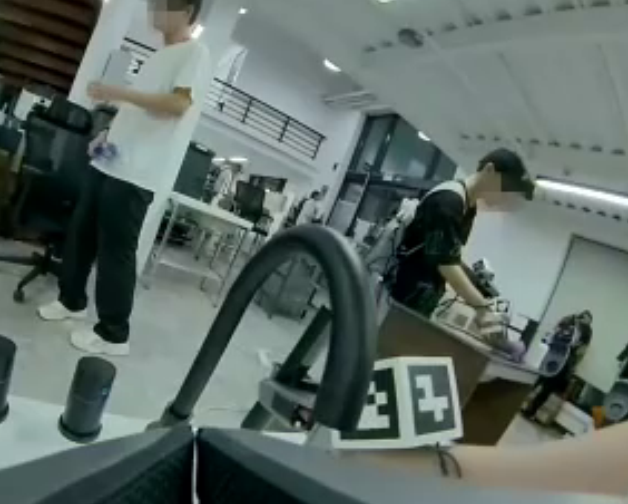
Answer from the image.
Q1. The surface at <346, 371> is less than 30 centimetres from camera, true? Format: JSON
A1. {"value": true}

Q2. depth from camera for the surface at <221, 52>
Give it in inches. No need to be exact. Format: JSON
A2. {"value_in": 101}

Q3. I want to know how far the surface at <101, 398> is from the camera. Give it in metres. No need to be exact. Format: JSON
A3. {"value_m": 0.27}

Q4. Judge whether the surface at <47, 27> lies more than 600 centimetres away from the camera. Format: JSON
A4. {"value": false}

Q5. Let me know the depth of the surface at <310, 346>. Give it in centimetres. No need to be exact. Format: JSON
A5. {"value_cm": 36}

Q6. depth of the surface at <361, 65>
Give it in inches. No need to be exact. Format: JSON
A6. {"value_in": 137}

